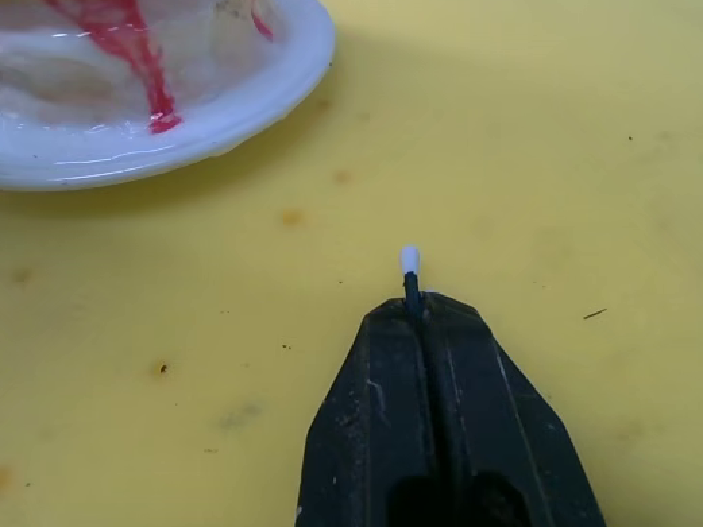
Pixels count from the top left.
1. Please identify which of point (x=417, y=426) and the short dark match at pixel (x=410, y=274) is nearest the camera.
A) point (x=417, y=426) B) the short dark match at pixel (x=410, y=274)
A
2. Please identify which of point (x=282, y=167) and point (x=82, y=291) is nearest the camera.
A) point (x=82, y=291) B) point (x=282, y=167)
A
3. Please identify which of point (x=416, y=169) and point (x=567, y=252) is nearest the camera.
A) point (x=416, y=169) B) point (x=567, y=252)
B
4. Please identify which of point (x=406, y=241) and point (x=289, y=159) is nearest the camera.
A) point (x=289, y=159) B) point (x=406, y=241)
B
